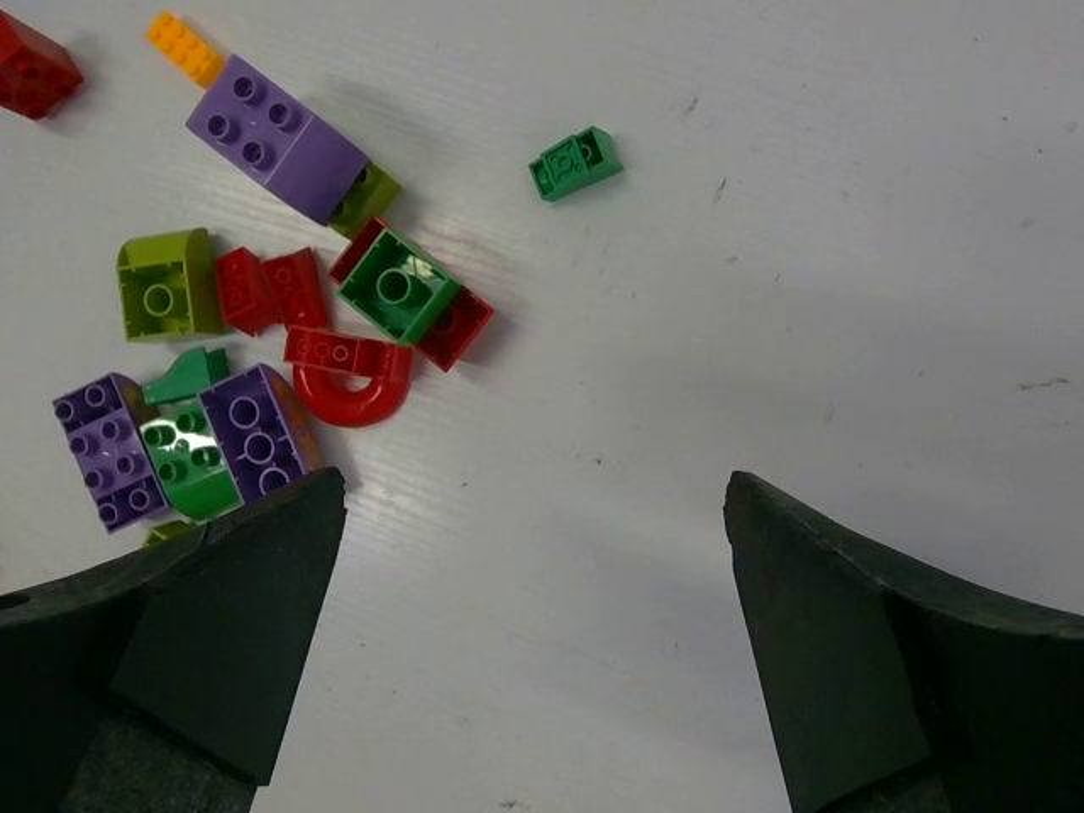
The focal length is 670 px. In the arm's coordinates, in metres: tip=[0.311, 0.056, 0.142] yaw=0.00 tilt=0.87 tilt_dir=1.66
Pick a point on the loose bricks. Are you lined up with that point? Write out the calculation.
Loose bricks: at (326, 351)
Going straight down, the gripper lands at: (580, 443)
Gap right in the picture ≈ -0.104 m
Gap up in the picture ≈ 0.039 m
Picture right, in the arm's axes = (cos(yaw), sin(yaw)) = (cos(0.00), sin(0.00)) = (1.000, 0.000)
Picture up, in the arm's axes = (-sin(yaw), cos(yaw)) = (0.000, 1.000)
Move = gap right × picture right + gap up × picture up = -0.104 × (1.000, 0.000) + 0.039 × (0.000, 1.000) = (-0.104, 0.039) m
New position = tip + move = (0.311, 0.056) + (-0.104, 0.039) = (0.207, 0.095) m
Length of the move = √((-0.104)² + 0.039²) = 0.111 m
Lined up (within 0.02 m)? 0.111 ≥ 0.02, so no
